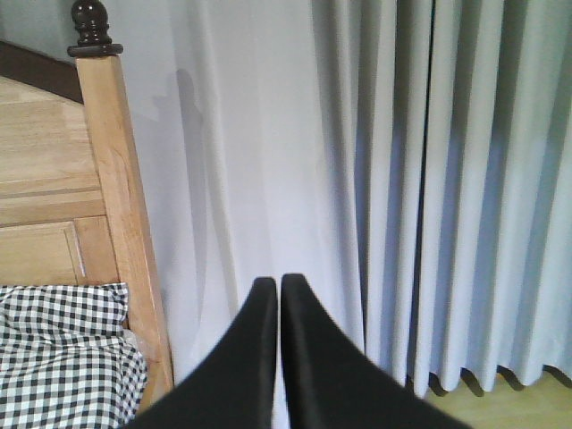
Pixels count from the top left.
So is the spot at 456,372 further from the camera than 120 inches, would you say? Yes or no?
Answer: no
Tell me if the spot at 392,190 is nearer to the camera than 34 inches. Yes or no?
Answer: no
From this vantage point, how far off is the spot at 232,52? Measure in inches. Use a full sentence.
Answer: Relative to the camera, the spot at 232,52 sits at a depth of 34.9 inches.
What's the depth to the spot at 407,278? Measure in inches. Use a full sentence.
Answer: From the viewpoint of this photo, the spot at 407,278 is 46.1 inches away.
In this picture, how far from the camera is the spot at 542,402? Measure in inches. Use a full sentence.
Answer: The distance from the camera to the spot at 542,402 is 50.8 inches.
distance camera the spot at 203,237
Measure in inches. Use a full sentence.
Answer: The camera sees the spot at 203,237 at a depth of 39.4 inches.
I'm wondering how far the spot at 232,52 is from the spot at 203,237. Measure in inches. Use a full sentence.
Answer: The vector from the spot at 203,237 to the spot at 232,52 has a length of 15.9 inches.
